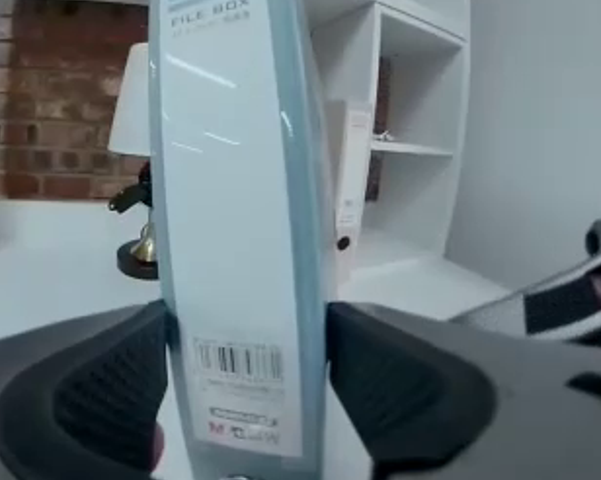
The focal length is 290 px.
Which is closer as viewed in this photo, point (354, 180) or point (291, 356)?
point (291, 356)

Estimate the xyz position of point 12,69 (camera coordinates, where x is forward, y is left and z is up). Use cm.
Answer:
(37.6, 61.4, 33.0)

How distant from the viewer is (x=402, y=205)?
78.1 centimetres

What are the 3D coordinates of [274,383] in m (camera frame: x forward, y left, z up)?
(0.097, 0.007, -0.047)

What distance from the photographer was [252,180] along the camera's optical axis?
8.3 centimetres

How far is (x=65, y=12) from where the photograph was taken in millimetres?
379

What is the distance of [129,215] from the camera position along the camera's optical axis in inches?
21.88

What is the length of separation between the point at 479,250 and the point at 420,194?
387 millimetres

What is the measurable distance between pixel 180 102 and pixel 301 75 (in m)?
0.040

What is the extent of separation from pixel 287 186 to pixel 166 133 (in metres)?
0.043

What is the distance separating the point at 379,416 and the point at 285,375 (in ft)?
0.099

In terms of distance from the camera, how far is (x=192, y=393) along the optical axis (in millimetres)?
104

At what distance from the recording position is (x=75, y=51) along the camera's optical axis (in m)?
0.428

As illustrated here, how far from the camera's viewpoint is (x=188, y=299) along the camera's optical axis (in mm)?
95

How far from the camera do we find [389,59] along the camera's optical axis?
71.4 cm

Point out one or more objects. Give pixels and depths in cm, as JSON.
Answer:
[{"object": "box file", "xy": [235, 207], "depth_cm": 8.6}]

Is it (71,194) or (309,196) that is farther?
(71,194)

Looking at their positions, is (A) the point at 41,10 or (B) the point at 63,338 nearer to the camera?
(B) the point at 63,338
